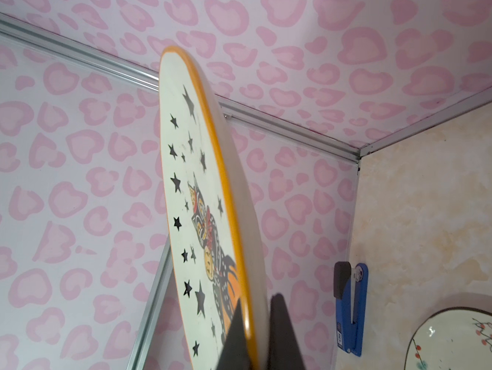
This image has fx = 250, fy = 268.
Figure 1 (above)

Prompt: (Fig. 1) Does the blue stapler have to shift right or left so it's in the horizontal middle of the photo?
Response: left

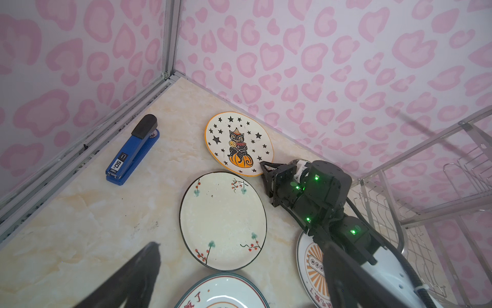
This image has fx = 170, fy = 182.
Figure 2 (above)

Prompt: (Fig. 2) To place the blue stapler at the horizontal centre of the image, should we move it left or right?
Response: right

